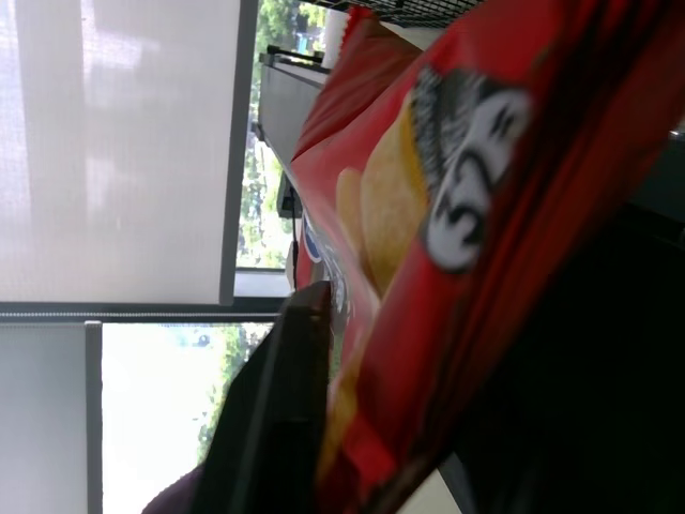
- Which one is less deep in the scene, pixel (111, 135) or the bag near (471, 214)?
- The bag near (471, 214), by the look of it.
- how far away is pixel (174, 261) from the camera in this shot
(Unit: centimeters)
- Approximately 87.9 cm.
- How far back from the lens is pixel (56, 157) in centimeters?
- Close to 74.0 cm.
- Checking: how far is pixel (26, 86) from the bag near (471, 214) in centimeters?
- Around 87.2 cm, point to point.
- Would you say pixel (26, 86) sits under 200 cm away from the camera?
- Yes.
